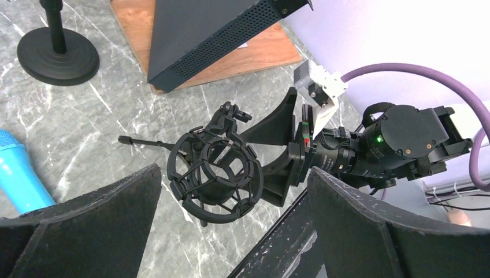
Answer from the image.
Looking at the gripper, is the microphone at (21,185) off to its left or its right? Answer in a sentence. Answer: From the hand's current position, the microphone at (21,185) is to the left.
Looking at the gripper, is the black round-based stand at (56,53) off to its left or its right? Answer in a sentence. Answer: From the hand's current position, the black round-based stand at (56,53) is to the left.
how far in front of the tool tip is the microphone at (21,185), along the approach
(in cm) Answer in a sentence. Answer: For the fingertips to be even with the microphone at (21,185), the arm must advance 6.3cm.
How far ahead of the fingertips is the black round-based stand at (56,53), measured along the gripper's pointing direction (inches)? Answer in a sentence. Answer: For the fingertips to be even with the black round-based stand at (56,53), the arm must advance 10.7in.
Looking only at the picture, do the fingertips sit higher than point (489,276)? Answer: Yes.
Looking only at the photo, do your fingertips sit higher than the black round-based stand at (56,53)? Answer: No.
